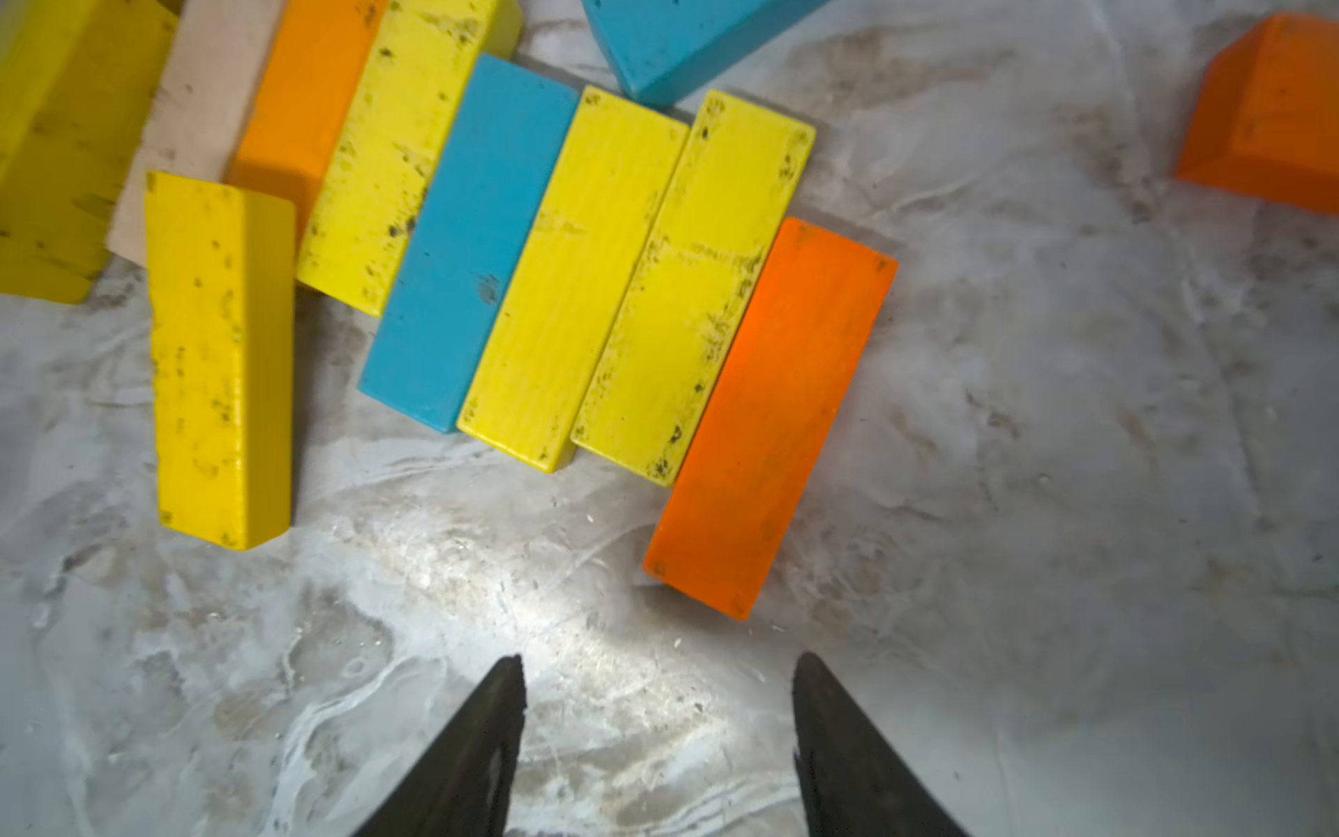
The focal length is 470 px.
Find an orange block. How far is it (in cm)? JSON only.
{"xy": [825, 283], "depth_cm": 11.4}
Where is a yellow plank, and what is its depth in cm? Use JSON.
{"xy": [746, 155], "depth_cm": 11.6}
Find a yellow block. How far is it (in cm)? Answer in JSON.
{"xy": [625, 144], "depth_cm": 12.0}
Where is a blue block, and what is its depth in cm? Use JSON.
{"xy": [518, 109], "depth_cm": 12.2}
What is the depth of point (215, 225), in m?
0.11
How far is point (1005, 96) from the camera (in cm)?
12.0
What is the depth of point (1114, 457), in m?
0.12
